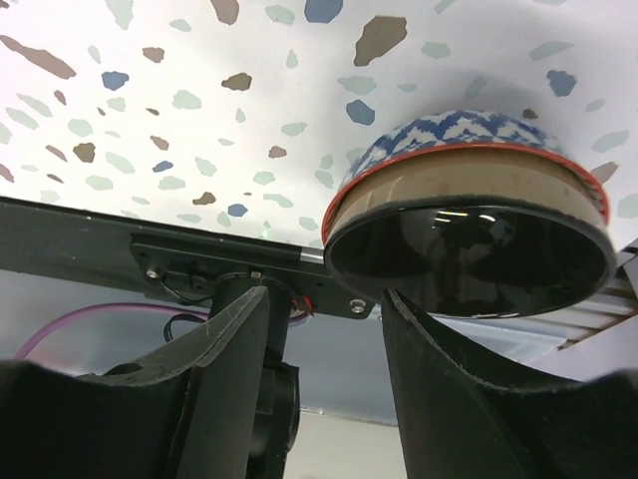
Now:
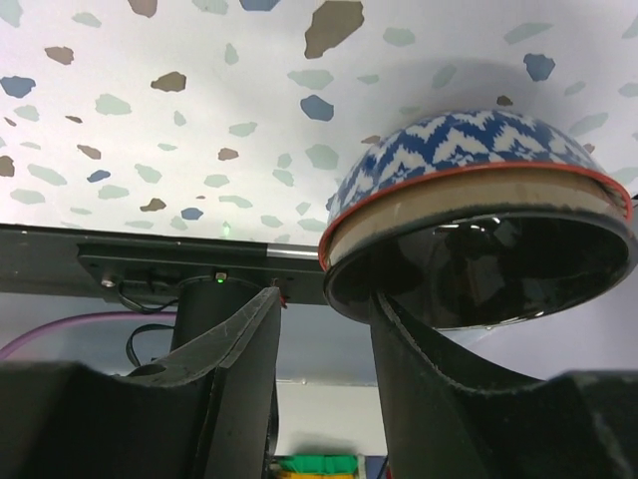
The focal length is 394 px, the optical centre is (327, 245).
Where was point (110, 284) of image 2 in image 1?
[154, 275]
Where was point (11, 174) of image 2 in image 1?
[90, 160]
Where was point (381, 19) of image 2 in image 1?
[421, 33]
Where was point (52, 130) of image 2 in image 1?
[133, 120]
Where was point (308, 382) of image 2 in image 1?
[325, 413]
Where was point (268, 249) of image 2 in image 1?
[302, 253]
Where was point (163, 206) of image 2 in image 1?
[213, 200]
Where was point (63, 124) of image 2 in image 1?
[143, 115]
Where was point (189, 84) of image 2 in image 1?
[254, 84]
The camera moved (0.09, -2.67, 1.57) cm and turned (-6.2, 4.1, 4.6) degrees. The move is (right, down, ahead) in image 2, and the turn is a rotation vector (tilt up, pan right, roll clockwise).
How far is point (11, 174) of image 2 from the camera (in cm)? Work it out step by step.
In image 1: (90, 160)
Lens distortion: small
Corrected for the turn = (90, 160) rotated by (6.2, -4.1, -4.6) degrees = (34, 131)
Parallax in y = 131 − 174 = -43 px
Pixels from centre = 131 − 245 = -114 px
Depth = (focal length × move down − pixels from centre × move ahead) ÷ parallax = (394 × (-2.67) − (-114) × 1.57) ÷ (-43) = (-1051.98 − (-178.98)) ÷ (-43) = -873 ÷ (-43) = 20.3 cm
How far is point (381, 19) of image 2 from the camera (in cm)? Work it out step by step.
In image 1: (421, 33)
Lens distortion: small
Corrected for the turn = (421, 33) rotated by (6.2, -4.1, -4.6) degrees = (377, -29)
Parallax in y = -29 − 19 = -48 px
Pixels from centre = -29 − 245 = -274 px
Depth = (focal length × move down − pixels from centre × move ahead) ÷ parallax = (394 × (-2.67) − (-274) × 1.57) ÷ (-48) = (-1051.98 − (-430.18)) ÷ (-48) = -621.8 ÷ (-48) = 13.0 cm
